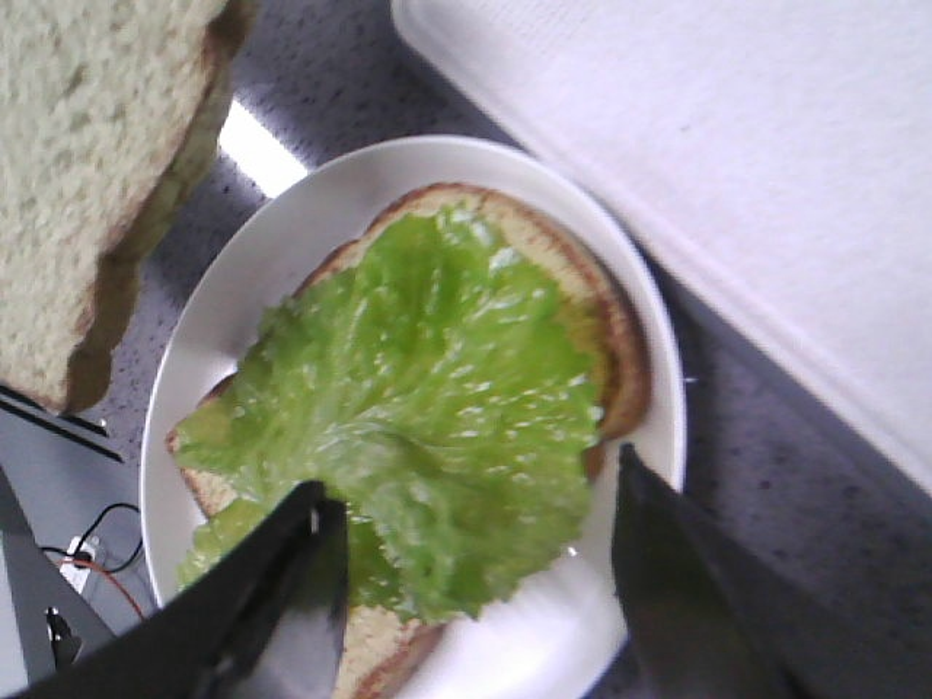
- Fingertips to the bread located at (114,88), what's the distance?
A) 43.5 cm
B) 24.6 cm
C) 13.9 cm
D) 77.0 cm
- C
- Starting from the current fingertip position, how should the arm move in the gripper frame to reach the plate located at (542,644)?
A) right by 1.8 cm, up by 7.4 cm, forward by 5.3 cm
B) right by 1.8 cm, down by 7.4 cm, forward by 5.3 cm
- B
